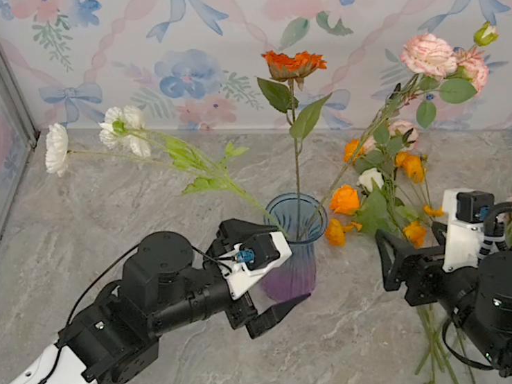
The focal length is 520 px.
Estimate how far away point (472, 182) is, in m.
1.144
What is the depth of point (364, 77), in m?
1.135
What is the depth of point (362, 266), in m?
1.013
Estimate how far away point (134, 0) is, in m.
1.010
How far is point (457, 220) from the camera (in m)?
0.571
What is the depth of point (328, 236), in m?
1.042
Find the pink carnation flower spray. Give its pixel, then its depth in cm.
(432, 66), 70.3 cm
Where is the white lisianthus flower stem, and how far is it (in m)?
(126, 137), 0.703 m
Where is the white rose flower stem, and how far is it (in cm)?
(365, 177), 110.6 cm
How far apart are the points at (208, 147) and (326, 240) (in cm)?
36.1
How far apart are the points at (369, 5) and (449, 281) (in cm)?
64.7
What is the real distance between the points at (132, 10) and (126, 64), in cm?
13.5
